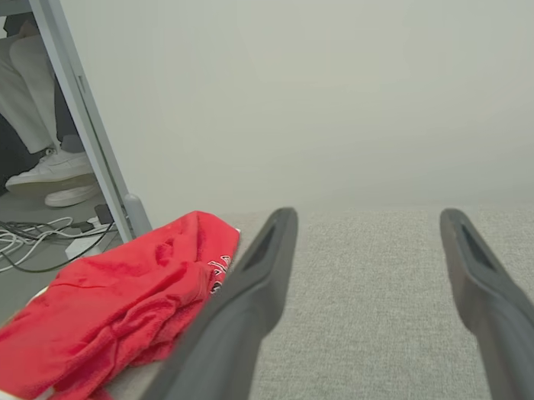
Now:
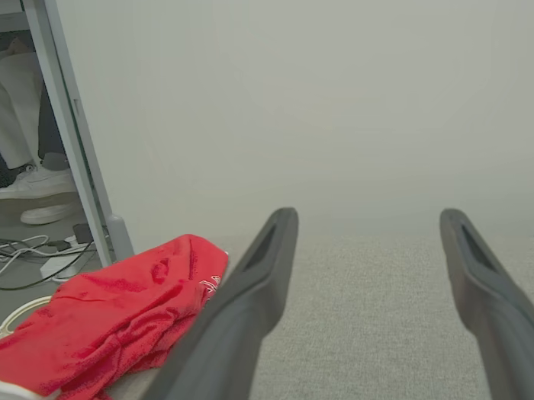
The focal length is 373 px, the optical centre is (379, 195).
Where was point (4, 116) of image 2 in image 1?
[21, 100]
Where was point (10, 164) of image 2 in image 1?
[31, 148]
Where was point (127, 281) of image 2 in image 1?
[128, 265]
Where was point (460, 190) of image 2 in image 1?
[488, 155]
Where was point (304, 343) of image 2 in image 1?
[323, 330]
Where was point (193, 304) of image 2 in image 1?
[198, 289]
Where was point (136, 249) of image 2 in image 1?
[151, 228]
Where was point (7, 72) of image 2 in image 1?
[19, 56]
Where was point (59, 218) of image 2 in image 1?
[83, 199]
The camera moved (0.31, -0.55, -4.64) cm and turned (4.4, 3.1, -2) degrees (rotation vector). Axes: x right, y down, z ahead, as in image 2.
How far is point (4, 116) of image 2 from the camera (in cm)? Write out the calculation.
Match in image 1: (21, 100)
Lens distortion: too large to triangulate
Depth ~ 148.7 cm
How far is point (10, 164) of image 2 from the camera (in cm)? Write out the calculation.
Match in image 1: (31, 148)
Lens distortion: too large to triangulate
Depth ~ 156.2 cm
